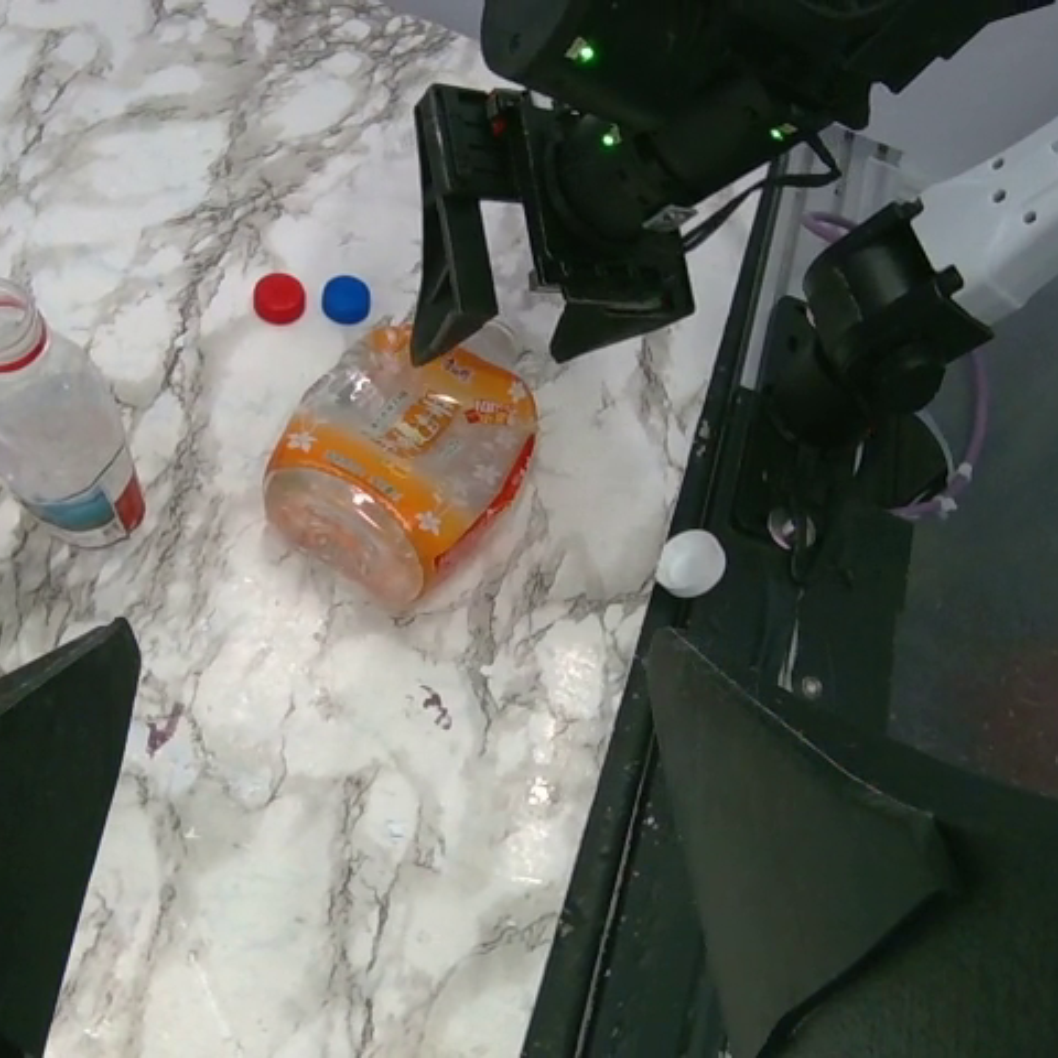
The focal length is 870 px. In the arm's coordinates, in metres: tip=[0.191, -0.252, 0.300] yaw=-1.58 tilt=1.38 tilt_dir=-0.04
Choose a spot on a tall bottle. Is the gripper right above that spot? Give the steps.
Tall bottle: pixel (38, 408)
Going straight down, the gripper lands at: (324, 877)
Gap right in the image ≈ -0.122 m
Gap up in the image ≈ 0.148 m
Image right, in the arm's axes = (cos(yaw), sin(yaw)) = (cos(-1.58), sin(-1.58)) = (-0.009, -1.000)
Image up, in the arm's axes = (-sin(yaw), cos(yaw)) = (1.000, -0.009)
Move = gap right × image right + gap up × image up = -0.122 × (-0.009, -1.000) + 0.148 × (1.000, -0.009) = (0.149, 0.121) m
New position = tip + move = (0.191, -0.252) + (0.149, 0.121) = (0.340, -0.131) m
Length of the move = √(0.149² + 0.121²) = 0.192 m
Lined up (within 0.02 m)? 0.192 ≥ 0.02, so no
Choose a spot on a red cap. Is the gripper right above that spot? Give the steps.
Red cap: pixel (278, 298)
Going straight down, the gripper lands at: (324, 877)
Gap right in the image ≈ -0.046 m
Gap up in the image ≈ 0.328 m
Image right, in the arm's axes = (cos(yaw), sin(yaw)) = (cos(-1.58), sin(-1.58)) = (-0.009, -1.000)
Image up, in the arm's axes = (-sin(yaw), cos(yaw)) = (1.000, -0.009)
Move = gap right × image right + gap up × image up = -0.046 × (-0.009, -1.000) + 0.328 × (1.000, -0.009) = (0.328, 0.043) m
New position = tip + move = (0.191, -0.252) + (0.328, 0.043) = (0.519, -0.209) m
Length of the move = √(0.328² + 0.043²) = 0.331 m
Lined up (within 0.02 m)? 0.331 ≥ 0.02, so no
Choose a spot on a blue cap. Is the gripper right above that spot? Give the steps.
Blue cap: pixel (347, 296)
Going straight down, the gripper lands at: (324, 877)
Gap right in the image ≈ -0.005 m, ignoring height (the point only appears right of the landing spot because of the viewpoint)
Gap up in the image ≈ 0.335 m
Image right, in the arm's axes = (cos(yaw), sin(yaw)) = (cos(-1.58), sin(-1.58)) = (-0.009, -1.000)
Image up, in the arm's axes = (-sin(yaw), cos(yaw)) = (1.000, -0.009)
Move = gap right × image right + gap up × image up = -0.005 × (-0.009, -1.000) + 0.335 × (1.000, -0.009) = (0.335, 0.002) m
New position = tip + move = (0.191, -0.252) + (0.335, 0.002) = (0.526, -0.250) m
Length of the move = √(0.335² + 0.002²) = 0.335 m
Lined up (within 0.02 m)? 0.335 ≥ 0.02, so no
